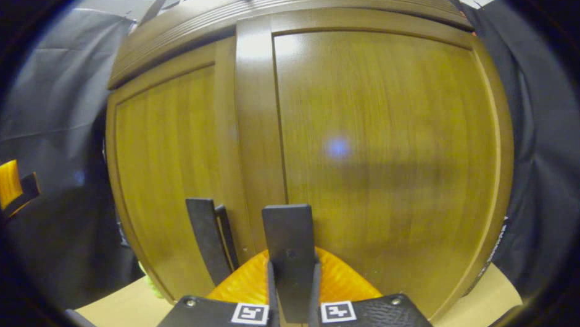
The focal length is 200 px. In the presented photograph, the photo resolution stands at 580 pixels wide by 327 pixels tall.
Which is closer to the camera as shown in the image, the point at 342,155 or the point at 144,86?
the point at 342,155

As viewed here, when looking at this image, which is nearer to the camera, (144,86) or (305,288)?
(305,288)

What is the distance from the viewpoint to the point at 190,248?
215 millimetres

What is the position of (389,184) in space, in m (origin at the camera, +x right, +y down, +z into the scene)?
(0.085, 0.020, 0.153)

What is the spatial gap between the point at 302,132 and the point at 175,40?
0.217m

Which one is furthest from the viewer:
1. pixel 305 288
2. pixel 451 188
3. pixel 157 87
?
pixel 157 87

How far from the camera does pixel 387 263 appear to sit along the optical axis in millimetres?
161

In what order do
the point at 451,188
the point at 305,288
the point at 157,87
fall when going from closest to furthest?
the point at 305,288 < the point at 451,188 < the point at 157,87

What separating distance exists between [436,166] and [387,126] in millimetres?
63

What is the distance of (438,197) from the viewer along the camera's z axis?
0.474ft

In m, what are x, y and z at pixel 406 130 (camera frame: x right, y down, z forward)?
(0.098, -0.033, 0.145)

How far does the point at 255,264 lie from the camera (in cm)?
11.8

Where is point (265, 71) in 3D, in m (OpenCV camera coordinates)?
(-0.023, -0.094, 0.160)

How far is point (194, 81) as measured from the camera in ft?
0.603

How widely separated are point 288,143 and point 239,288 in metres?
0.127

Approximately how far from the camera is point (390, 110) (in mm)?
146

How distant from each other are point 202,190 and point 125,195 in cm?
17.7

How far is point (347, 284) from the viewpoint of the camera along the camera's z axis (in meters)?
0.091

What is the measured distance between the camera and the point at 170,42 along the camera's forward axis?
6.92 inches

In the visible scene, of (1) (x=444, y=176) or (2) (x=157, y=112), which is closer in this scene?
(1) (x=444, y=176)

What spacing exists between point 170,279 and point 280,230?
304 millimetres

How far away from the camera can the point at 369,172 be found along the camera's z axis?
0.155 meters

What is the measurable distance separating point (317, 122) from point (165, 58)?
0.227 metres
